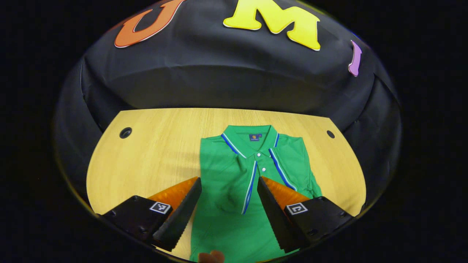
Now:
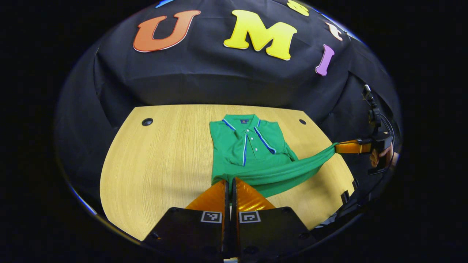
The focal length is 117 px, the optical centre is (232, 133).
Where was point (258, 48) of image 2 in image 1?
[275, 30]
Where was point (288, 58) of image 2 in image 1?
[317, 48]
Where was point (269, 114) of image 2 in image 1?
[291, 123]
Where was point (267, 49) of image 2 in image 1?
[288, 32]
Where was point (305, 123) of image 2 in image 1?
[333, 136]
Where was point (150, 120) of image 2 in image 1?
[130, 130]
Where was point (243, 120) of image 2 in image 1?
[254, 135]
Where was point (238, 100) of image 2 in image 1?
[248, 103]
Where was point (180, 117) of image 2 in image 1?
[164, 127]
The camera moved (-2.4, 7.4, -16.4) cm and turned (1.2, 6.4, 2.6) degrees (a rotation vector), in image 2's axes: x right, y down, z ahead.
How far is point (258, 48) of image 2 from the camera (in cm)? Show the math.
Match in image 1: (275, 30)
Lens distortion: too large to triangulate
Estimated depth ≈ 37.4 cm
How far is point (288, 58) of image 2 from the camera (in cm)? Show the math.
Match in image 1: (317, 48)
Lens distortion: too large to triangulate
Estimated depth ≈ 41.9 cm
